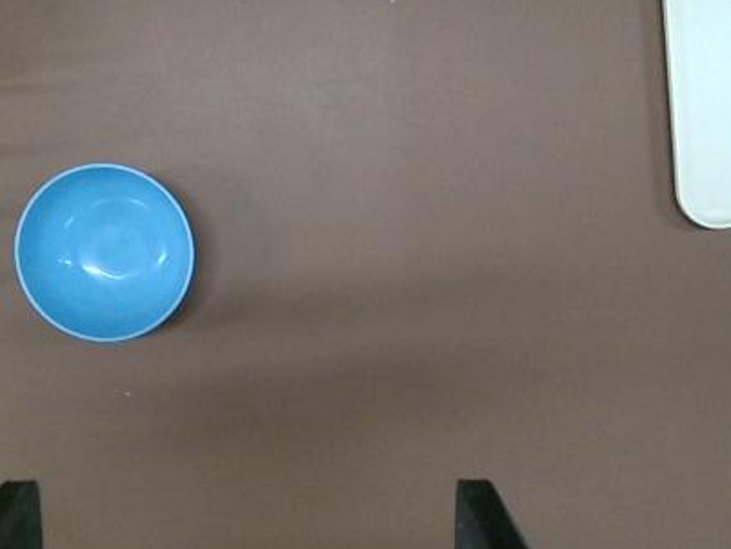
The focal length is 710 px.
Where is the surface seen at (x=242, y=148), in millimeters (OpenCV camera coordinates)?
(-100, -102, 559)

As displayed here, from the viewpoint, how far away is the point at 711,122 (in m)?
0.59

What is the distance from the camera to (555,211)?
59.3 centimetres

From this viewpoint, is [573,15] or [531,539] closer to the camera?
[573,15]

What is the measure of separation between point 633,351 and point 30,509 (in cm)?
55.6

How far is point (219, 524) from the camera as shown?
60.0cm

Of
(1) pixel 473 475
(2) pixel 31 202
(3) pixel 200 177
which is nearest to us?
(2) pixel 31 202

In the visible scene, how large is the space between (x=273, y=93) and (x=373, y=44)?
3.52 inches

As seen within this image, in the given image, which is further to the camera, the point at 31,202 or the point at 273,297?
the point at 273,297

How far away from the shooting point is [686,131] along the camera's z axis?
59.4 centimetres

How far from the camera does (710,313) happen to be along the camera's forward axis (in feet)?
2.03

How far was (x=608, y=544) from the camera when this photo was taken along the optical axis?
25.09 inches

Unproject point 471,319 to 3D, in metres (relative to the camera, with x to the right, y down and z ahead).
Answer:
(0.086, 0.036, 0.598)

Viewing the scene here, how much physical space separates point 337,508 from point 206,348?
0.18m

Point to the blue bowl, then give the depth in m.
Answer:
(104, 251), 0.544 m

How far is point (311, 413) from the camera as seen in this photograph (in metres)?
0.59

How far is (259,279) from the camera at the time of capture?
57.5cm

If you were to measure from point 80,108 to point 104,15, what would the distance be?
0.251 ft
